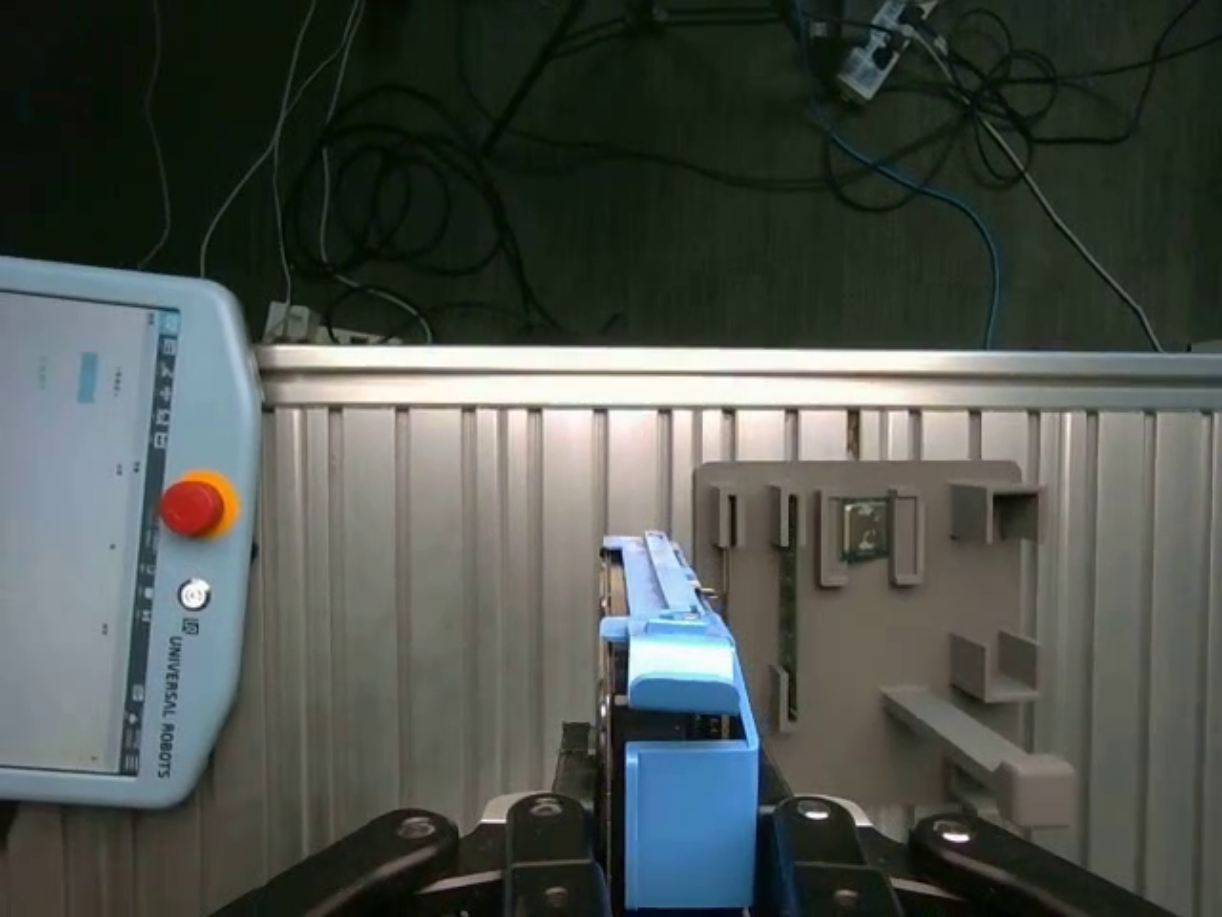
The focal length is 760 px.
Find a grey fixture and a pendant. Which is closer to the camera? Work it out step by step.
Grey fixture: at (879, 595), depth ≈ 46.3 cm
Pendant: at (115, 537), depth ≈ 41.2 cm
Compare the depths: 41.2 < 46.3
Closer to the camera: pendant
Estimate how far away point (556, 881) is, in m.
0.092
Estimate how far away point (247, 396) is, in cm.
40.9
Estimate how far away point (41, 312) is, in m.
0.405
